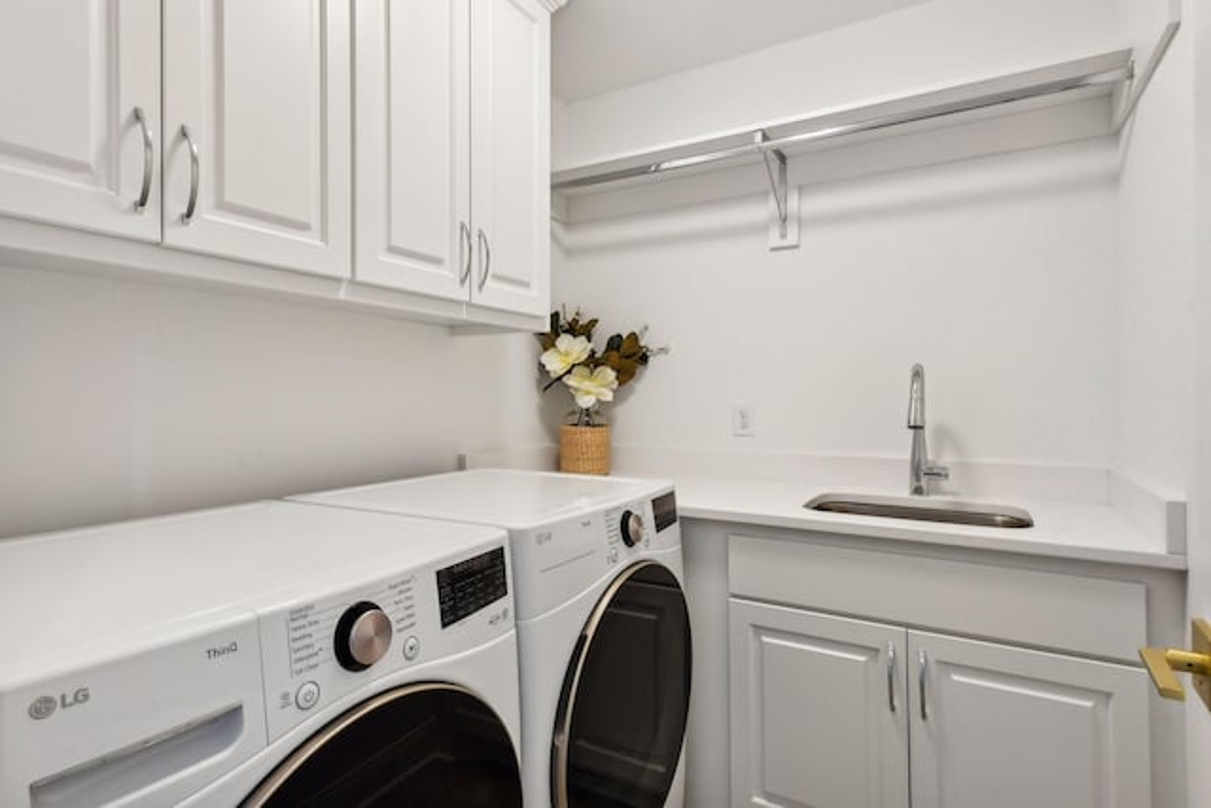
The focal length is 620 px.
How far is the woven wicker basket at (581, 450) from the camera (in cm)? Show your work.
Endpoints: (557, 450), (611, 450)
Actual span ≈ 18.0 cm
Apparent span = 611 - 557 = 54 px
Distance = focal length * actual span / apparent span = 620 * 18.0 / 54 = 206.7 cm
